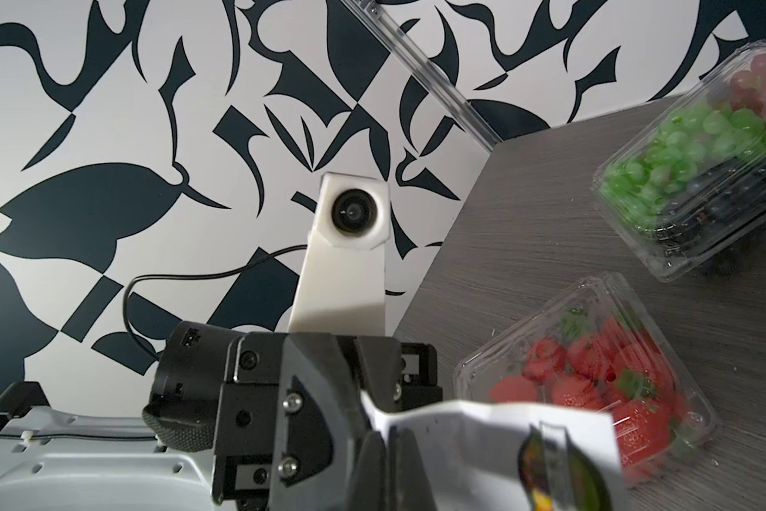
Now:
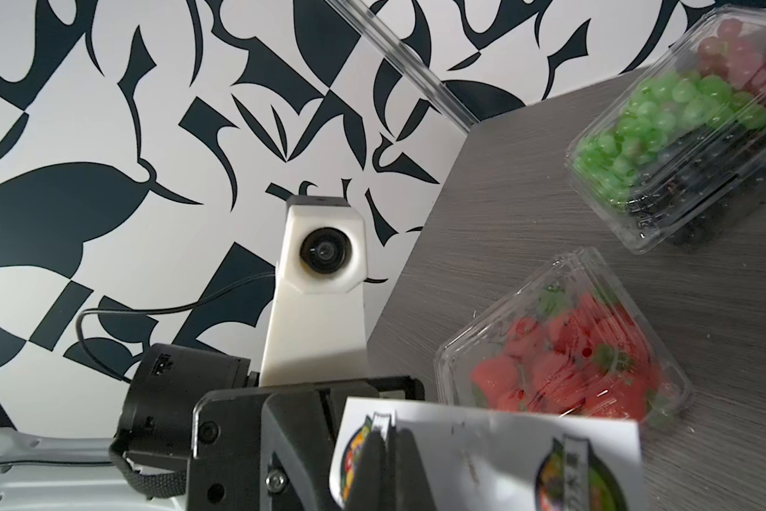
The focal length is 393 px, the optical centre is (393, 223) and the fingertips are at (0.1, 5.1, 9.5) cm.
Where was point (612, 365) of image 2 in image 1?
[636, 392]
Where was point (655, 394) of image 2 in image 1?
[679, 423]
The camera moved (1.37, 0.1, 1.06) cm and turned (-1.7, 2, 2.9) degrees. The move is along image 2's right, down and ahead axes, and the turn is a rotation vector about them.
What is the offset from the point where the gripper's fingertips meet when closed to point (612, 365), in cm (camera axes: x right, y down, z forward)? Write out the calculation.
Same point in image 1: (636, 392)
Lens distortion: small
Without the rotation = (636, 392) rotated by (1.7, -2, -2.9) degrees = (622, 363)
Parallax in x = 622 - 612 = 10 px
Pixels from centre = 622 - 393 = 229 px
Depth = (focal length × move right - pixels from centre × move ahead) / parallax = (393 × 1.37 - 229 × 1.06) / 10 = (538.41 - 242.74) / 10 = 295.67 / 10 = 29.6 cm
Right of the camera ≈ 16.6 cm
Down from the camera ≈ 10.0 cm
Offset = (right, down, depth) - fingertips = (16.6, 10.0, 29.6) - (0.1, 5.1, 9.5) = (16.5, 4.9, 20.1) cm
Is that point where the fingertips would close? no
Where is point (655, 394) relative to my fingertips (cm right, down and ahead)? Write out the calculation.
Same point in image 1: (679, 423)
Lens distortion: small, but non-square pixels can throw off triangulation
Depth by eye ≈ 27.2 cm
Right of the camera ≈ 18.2 cm
Down from the camera ≈ 11.0 cm
Offset = (right, down, depth) - fingertips = (18.2, 11.0, 27.2) - (0.1, 5.1, 9.5) = (18.1, 5.9, 17.7) cm
Is that point where the fingertips would close? no
